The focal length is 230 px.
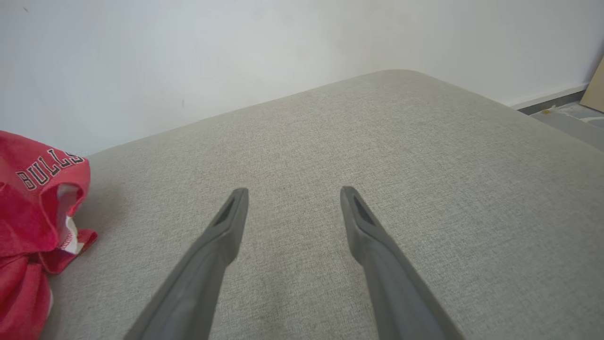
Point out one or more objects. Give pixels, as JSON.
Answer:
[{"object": "garment", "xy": [33, 198]}]

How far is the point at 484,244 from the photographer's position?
142mm

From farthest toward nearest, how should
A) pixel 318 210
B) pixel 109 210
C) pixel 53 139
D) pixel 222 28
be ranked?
pixel 53 139 → pixel 222 28 → pixel 109 210 → pixel 318 210

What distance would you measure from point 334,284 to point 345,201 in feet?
0.224

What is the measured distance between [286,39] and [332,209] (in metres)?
0.475

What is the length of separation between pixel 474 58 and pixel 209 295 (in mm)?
815

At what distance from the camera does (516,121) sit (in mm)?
229

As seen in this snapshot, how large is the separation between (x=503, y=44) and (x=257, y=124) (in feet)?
2.376

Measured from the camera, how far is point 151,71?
0.486 meters

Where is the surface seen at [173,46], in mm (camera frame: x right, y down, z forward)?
(-272, -298, 469)

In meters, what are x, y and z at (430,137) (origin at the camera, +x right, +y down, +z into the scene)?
(0.128, -0.052, 0.230)

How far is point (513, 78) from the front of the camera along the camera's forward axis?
2.143 ft

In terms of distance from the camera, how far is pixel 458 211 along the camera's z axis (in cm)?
16.2

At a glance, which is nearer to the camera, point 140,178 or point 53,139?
point 140,178

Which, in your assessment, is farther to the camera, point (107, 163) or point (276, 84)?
point (276, 84)

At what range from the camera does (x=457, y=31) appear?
551 millimetres

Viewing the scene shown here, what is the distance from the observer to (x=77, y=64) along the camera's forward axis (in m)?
0.449

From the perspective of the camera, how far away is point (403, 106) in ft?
0.944
